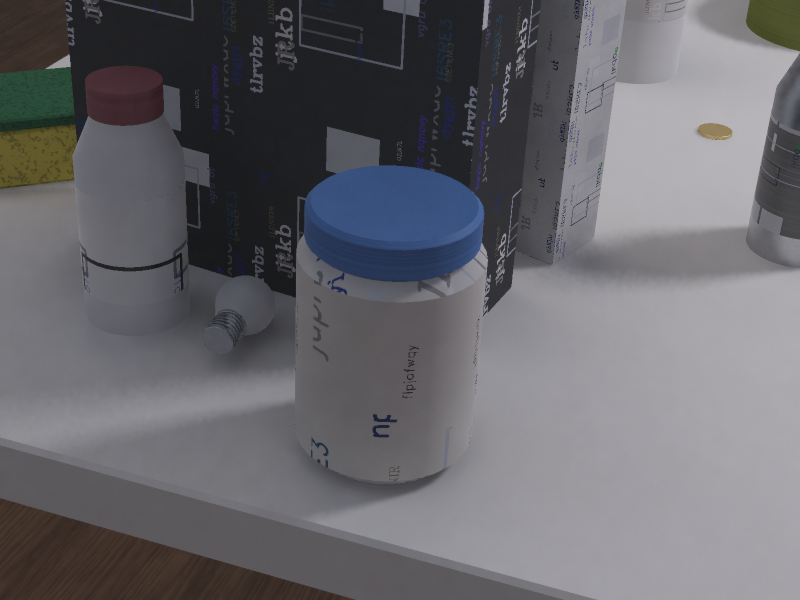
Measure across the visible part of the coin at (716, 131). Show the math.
Actual span: about 2.0 cm
Endpoints: (698, 131), (732, 131)
Apparent span = 732 - 698 = 34 px
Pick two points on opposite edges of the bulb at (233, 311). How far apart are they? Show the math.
Actual span: about 2.3 cm
Endpoints: (219, 290), (249, 334)
Apparent span = sqrt((249 - 219)^2 + (334 - 290)^2) = 53 px
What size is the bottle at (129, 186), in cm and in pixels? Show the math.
Actual span: about 11.1 cm
Endpoints: (123, 66), (137, 335)
Apparent span = sqrt((137 - 123)^2 + (335 - 66)^2) = 269 px
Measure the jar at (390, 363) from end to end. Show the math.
Actual span: about 11.3 cm
Endpoints: (389, 483), (393, 166)
Apparent span = sqrt((393 - 389)^2 + (483 - 166)^2) = 317 px
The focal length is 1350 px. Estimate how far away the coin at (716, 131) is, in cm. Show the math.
Depth = focal length * actual span / apparent span = 1350 * 2.0 / 34 = 79.4 cm
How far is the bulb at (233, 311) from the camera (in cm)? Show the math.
Depth = focal length * actual span / apparent span = 1350 * 2.3 / 53 = 58.6 cm
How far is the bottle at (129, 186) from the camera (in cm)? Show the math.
Depth = focal length * actual span / apparent span = 1350 * 11.1 / 269 = 55.7 cm
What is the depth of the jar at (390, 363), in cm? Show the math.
Depth = focal length * actual span / apparent span = 1350 * 11.3 / 317 = 48.1 cm
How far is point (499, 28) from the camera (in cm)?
51.0
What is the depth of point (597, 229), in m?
0.666
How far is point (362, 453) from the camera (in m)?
0.474
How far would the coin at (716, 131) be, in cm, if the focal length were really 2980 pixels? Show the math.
Depth = focal length * actual span / apparent span = 2980 * 2.0 / 34 = 175.3 cm
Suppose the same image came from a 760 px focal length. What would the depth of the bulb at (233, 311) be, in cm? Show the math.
Depth = focal length * actual span / apparent span = 760 * 2.3 / 53 = 33.0 cm
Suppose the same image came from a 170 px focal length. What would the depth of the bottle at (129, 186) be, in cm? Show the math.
Depth = focal length * actual span / apparent span = 170 * 11.1 / 269 = 7.0 cm
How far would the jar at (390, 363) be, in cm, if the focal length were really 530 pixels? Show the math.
Depth = focal length * actual span / apparent span = 530 * 11.3 / 317 = 18.9 cm
